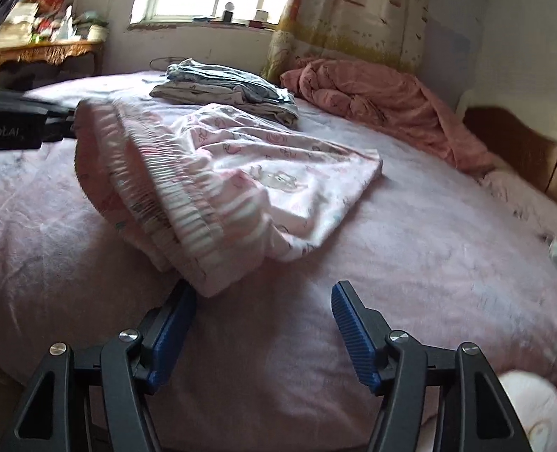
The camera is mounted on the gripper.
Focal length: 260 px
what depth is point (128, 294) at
~10.8 centimeters
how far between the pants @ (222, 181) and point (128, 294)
~7.2 centimeters
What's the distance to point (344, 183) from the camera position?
~26.1 centimeters
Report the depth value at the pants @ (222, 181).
~11.9 centimeters
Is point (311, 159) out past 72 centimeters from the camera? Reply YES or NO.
NO
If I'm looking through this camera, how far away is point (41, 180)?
~14.7 centimeters
